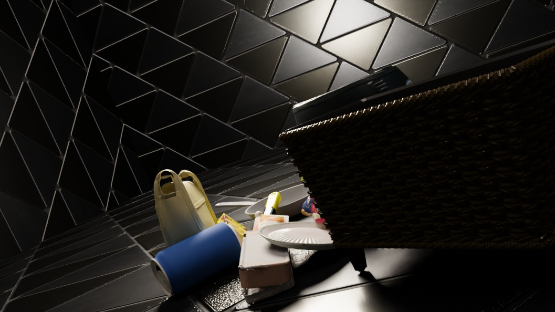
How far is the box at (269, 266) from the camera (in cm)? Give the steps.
Edge pixels: (252, 230), (252, 303)
Physical size ≈ 11.5 cm
Size in pixels = 303 − 230 = 73 px
Focal length ≈ 480 px
Distance from the camera = focal length × physical size ÷ size in pixels = 480 × 11.5 ÷ 73 = 75.6 cm
